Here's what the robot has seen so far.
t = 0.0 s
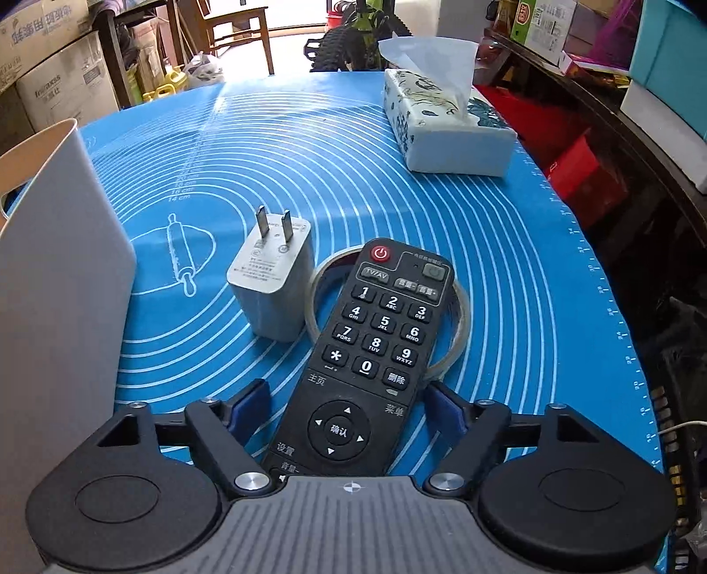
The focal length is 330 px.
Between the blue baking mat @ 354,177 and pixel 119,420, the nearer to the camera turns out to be pixel 119,420.
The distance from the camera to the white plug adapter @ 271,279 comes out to 5.3 inches.
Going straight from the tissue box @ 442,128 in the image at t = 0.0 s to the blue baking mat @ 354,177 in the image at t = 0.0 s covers 3.1 inches.
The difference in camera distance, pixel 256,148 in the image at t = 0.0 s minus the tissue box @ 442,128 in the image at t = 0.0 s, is 2.3 inches.
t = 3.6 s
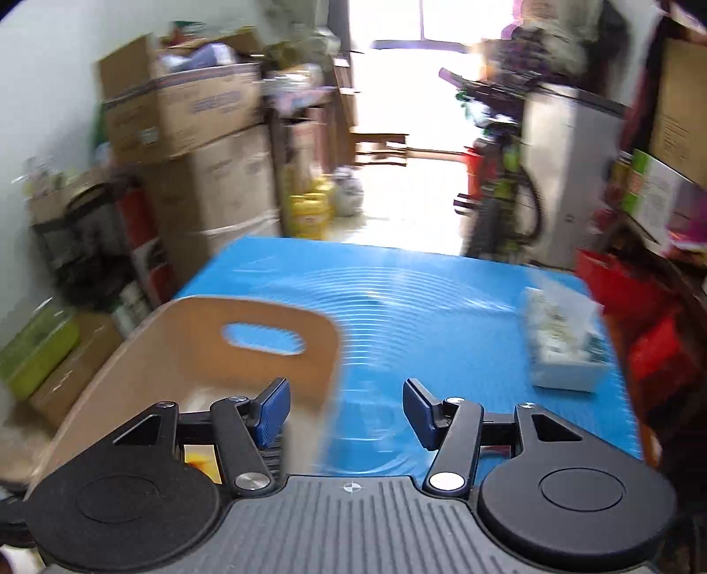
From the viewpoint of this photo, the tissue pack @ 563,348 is 12.0 inches away.
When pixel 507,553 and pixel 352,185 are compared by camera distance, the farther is pixel 352,185.
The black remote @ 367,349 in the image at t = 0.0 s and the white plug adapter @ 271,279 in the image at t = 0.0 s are 2.0 inches apart.
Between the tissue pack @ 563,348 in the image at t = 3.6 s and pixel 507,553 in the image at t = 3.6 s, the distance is 13.3 inches.
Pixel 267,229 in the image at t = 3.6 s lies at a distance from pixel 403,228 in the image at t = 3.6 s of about 29.7 inches.
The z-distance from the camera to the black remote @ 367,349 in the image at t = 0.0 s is 5.5 inches.
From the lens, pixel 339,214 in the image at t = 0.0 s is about 8.8 inches away.
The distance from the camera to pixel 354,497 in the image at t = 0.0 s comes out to 2.1 inches.
